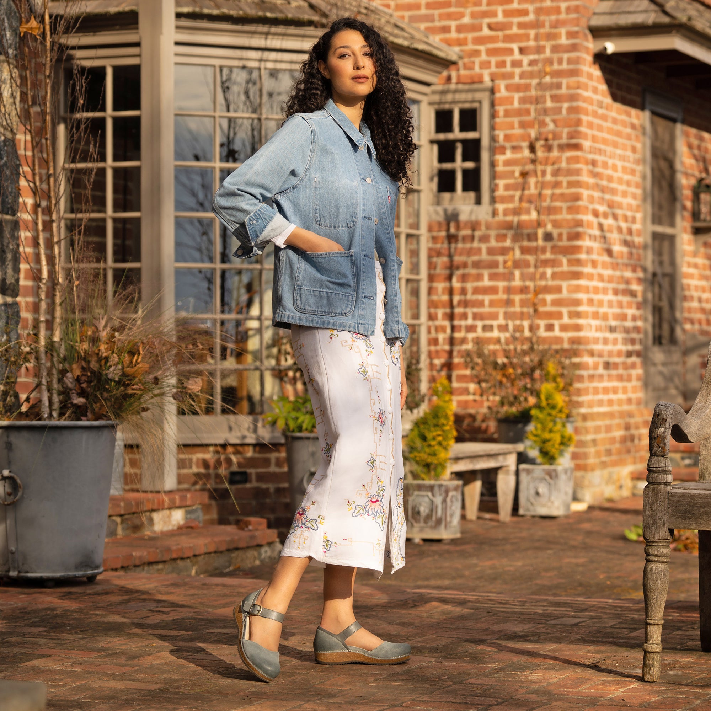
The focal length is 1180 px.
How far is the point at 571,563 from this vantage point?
22.1 feet

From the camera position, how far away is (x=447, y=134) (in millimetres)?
9867

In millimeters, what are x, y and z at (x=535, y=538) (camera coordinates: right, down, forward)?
(1183, 1204, 7785)

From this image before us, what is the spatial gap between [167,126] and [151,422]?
2983 mm

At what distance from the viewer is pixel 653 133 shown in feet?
34.8

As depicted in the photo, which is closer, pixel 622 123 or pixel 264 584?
pixel 264 584

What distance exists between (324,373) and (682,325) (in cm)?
835

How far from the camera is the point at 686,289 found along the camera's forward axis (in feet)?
37.0

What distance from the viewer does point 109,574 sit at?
18.0ft

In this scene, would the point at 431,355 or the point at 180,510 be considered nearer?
the point at 180,510

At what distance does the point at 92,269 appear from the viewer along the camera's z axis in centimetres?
570

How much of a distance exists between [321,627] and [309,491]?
1.51 ft

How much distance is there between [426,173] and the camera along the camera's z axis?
9.77 metres

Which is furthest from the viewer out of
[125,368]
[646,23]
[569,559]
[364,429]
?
[646,23]

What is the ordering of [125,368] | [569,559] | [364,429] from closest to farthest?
[364,429]
[125,368]
[569,559]

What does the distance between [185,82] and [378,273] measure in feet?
15.5

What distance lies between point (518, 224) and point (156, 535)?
14.4 ft

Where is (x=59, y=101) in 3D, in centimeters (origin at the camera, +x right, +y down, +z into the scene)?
(-194, -167, 779)

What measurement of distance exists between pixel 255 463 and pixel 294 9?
3.10 metres

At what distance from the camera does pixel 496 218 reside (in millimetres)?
9719

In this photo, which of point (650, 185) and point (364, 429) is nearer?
point (364, 429)

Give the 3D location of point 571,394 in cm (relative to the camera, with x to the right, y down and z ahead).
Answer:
(172, 31, 944)

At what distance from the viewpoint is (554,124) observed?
9500 millimetres
